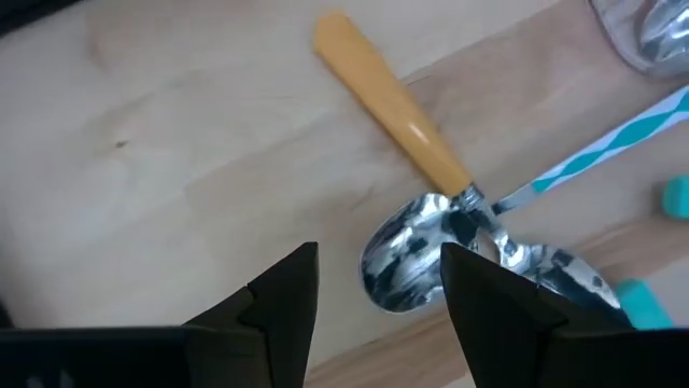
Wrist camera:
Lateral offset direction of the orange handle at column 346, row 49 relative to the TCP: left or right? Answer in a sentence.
The answer is left.
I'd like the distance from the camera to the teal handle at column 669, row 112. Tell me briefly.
Maybe 0.150 meters.
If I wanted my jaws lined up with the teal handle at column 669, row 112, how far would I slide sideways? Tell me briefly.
About 0.129 meters right, I think.
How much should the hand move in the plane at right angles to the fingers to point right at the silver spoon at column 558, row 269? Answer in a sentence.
The move is 0.082 meters right and 0.026 meters down.
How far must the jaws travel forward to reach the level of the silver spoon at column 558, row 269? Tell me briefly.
Around 0.035 meters forward.
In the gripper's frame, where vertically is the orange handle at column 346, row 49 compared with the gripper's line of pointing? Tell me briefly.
Approximately 0.065 meters up.
